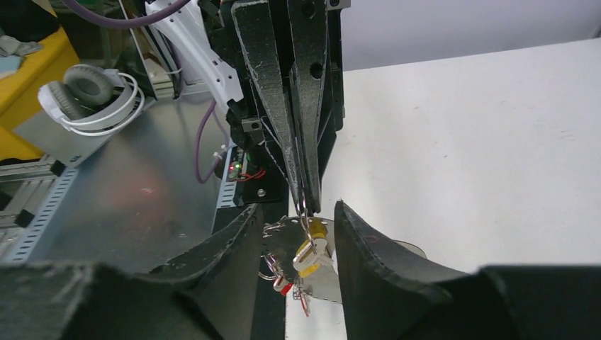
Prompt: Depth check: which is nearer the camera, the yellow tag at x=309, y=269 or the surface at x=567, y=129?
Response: the yellow tag at x=309, y=269

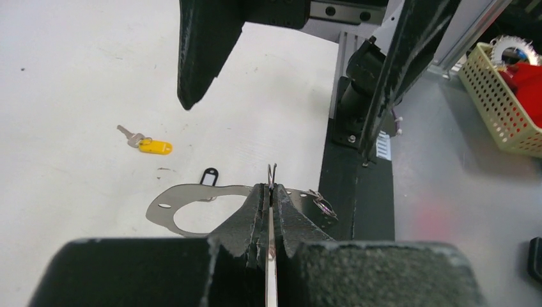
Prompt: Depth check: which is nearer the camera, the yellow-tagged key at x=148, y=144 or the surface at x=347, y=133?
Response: the yellow-tagged key at x=148, y=144

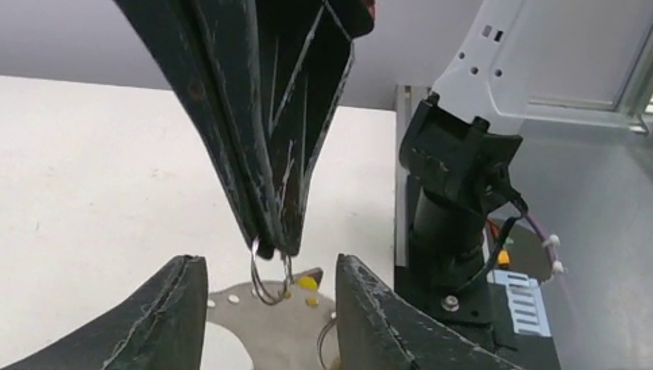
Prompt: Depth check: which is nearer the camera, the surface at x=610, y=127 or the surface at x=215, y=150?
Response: the surface at x=215, y=150

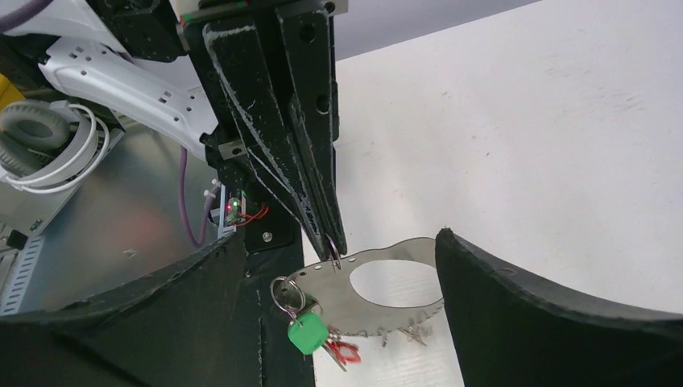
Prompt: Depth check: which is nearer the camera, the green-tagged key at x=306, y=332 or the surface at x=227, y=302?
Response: the surface at x=227, y=302

